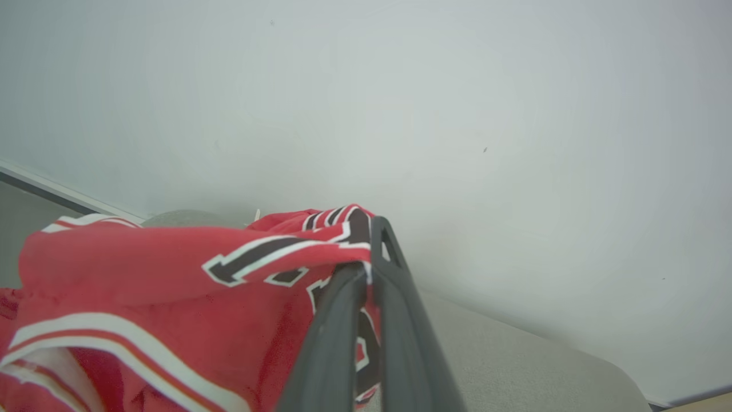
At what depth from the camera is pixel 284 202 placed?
1.740 feet

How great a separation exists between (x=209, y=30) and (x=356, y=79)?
21.1cm

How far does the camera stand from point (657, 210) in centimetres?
51.2

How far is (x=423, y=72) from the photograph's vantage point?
38.9 cm

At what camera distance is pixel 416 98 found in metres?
0.410

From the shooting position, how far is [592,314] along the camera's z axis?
0.720 m

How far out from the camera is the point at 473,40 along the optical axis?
362 millimetres

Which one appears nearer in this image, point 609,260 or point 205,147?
point 205,147

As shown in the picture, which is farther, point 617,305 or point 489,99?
point 617,305

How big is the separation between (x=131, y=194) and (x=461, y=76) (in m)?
0.636

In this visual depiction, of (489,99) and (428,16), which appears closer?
(428,16)

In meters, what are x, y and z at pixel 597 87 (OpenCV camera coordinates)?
(0.341, -0.191, 0.386)

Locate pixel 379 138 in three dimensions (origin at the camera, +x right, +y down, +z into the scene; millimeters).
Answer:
(23, -131, 449)

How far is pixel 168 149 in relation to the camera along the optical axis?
0.471 meters

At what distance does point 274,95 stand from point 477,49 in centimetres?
29.8

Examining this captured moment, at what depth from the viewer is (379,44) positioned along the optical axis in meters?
0.369

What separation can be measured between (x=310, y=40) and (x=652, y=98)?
20.00 inches

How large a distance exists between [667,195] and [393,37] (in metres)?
0.588

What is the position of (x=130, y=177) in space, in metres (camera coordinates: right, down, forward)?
(-0.444, -0.078, 0.505)

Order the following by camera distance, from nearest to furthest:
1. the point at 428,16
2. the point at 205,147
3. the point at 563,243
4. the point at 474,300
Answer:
the point at 428,16, the point at 205,147, the point at 563,243, the point at 474,300

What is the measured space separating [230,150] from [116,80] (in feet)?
0.627

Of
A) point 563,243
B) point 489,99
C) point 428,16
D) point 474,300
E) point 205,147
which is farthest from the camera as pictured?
point 474,300

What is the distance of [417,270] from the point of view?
633 millimetres
